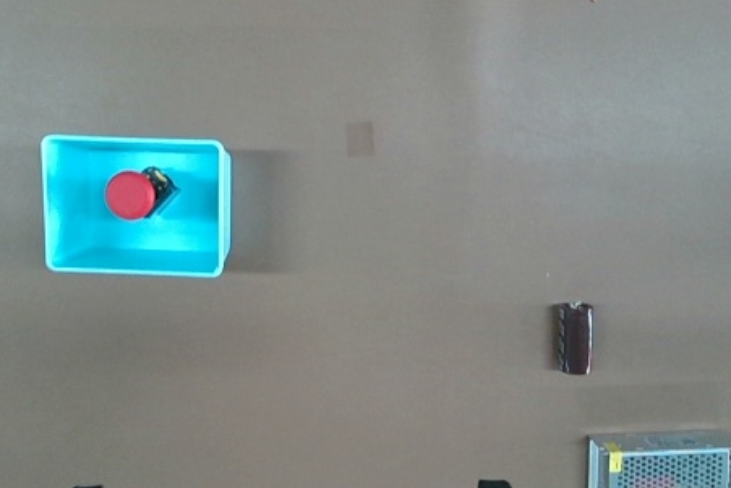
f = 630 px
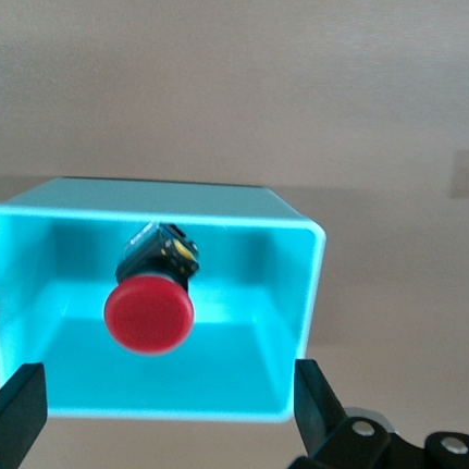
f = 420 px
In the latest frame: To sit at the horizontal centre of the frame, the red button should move right.
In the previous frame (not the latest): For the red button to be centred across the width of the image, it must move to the right.
